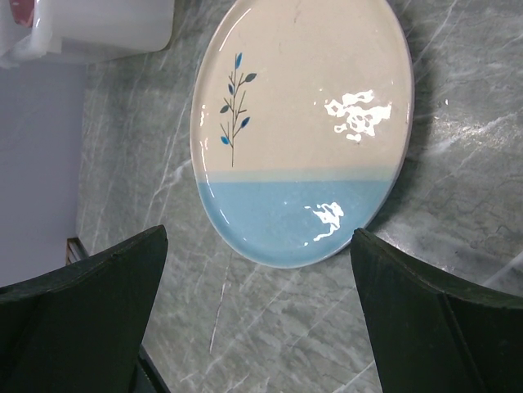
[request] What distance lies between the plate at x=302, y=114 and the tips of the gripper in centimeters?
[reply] 11.1 cm
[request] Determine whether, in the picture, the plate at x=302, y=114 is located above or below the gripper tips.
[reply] Above
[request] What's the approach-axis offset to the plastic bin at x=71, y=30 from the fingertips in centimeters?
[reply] 20.4 cm
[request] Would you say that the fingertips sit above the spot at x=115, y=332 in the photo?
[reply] Yes
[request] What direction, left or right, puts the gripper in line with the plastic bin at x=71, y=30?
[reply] Left
